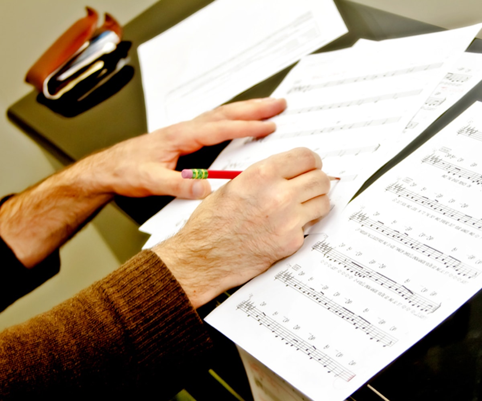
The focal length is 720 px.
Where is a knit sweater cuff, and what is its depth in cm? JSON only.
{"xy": [156, 312], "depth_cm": 64.5}
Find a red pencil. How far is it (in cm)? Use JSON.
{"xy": [217, 174], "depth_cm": 69.5}
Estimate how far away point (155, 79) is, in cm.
94.5
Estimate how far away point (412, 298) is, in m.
0.585
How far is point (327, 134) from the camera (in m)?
0.738
